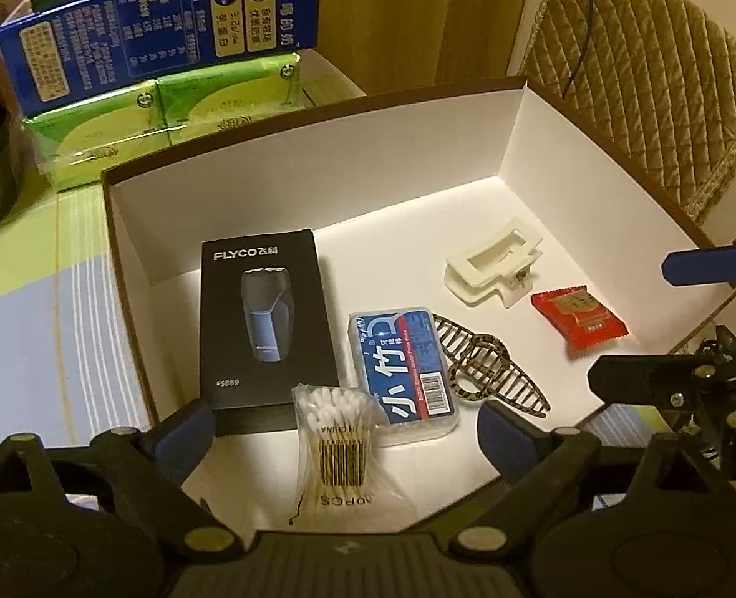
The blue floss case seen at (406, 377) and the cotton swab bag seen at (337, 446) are 6.9 cm apart.
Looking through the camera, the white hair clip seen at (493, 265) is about 35.0 cm away.
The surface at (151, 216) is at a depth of 28.3 cm.
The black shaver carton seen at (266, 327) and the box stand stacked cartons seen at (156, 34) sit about 26.5 cm from each other.
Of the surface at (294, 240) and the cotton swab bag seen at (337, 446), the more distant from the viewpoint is the surface at (294, 240).
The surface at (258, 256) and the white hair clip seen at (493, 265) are 17.6 cm apart.
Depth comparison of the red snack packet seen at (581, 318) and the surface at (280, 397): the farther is the red snack packet seen at (581, 318).
